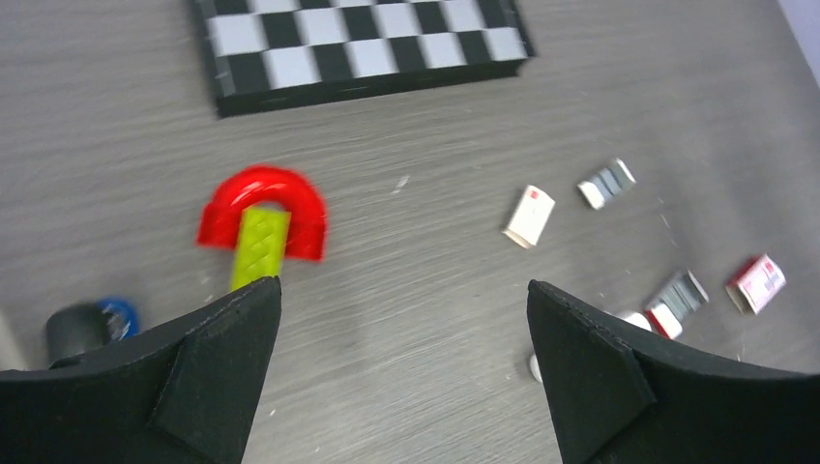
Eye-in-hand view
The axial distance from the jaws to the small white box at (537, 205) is 20.3 cm.
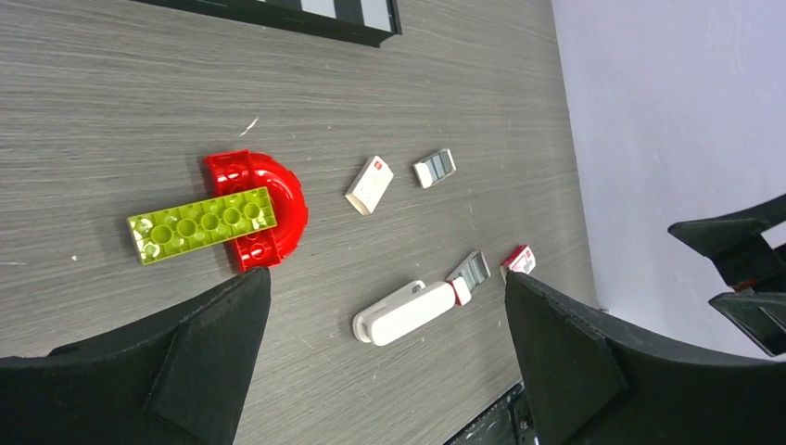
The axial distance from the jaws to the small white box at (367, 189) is 20.3 cm.
